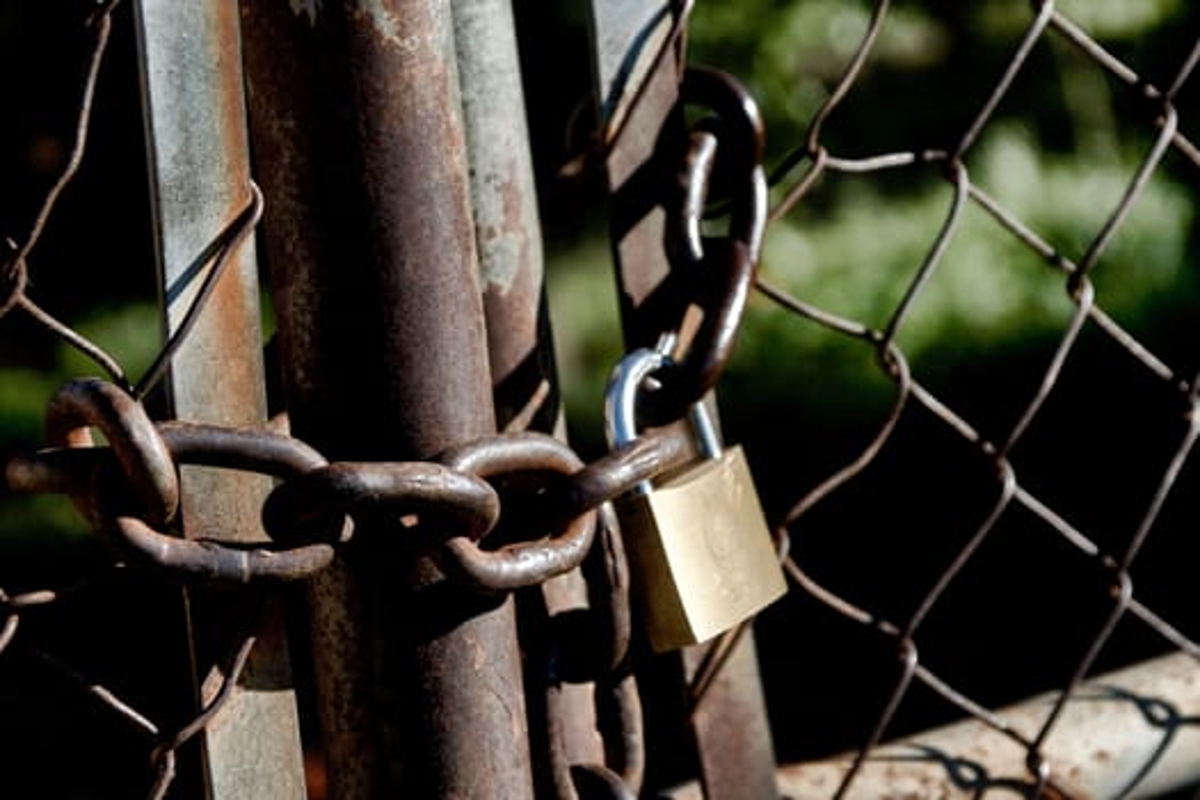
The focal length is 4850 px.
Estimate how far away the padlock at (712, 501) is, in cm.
109.8
